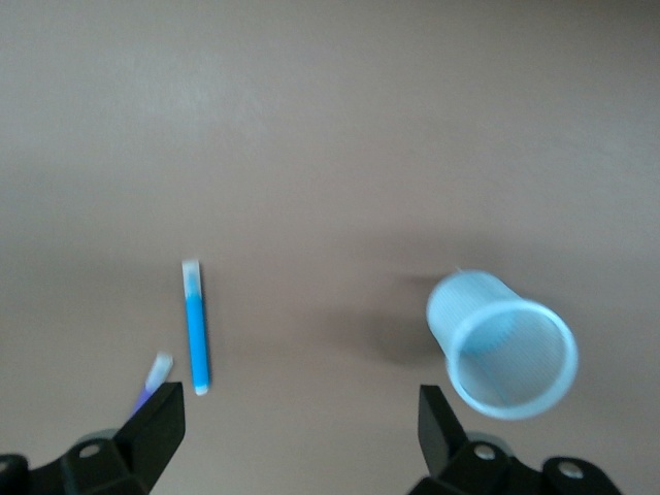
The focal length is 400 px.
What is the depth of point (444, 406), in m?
0.13
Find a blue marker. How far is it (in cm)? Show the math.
Position in the image: (191, 265)
Opposite edges: (190, 260), (202, 394)
Size in pixels = √((202 - 190)² + (394 - 260)²) = 135 px
Physical size ≈ 13.6 cm
Depth = focal length × physical size / size in pixels = 400 × 13.6 / 135 = 40.3 cm
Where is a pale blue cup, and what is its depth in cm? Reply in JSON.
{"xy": [509, 350], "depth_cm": 35.8}
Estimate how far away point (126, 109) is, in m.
0.36
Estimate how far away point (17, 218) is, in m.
0.38
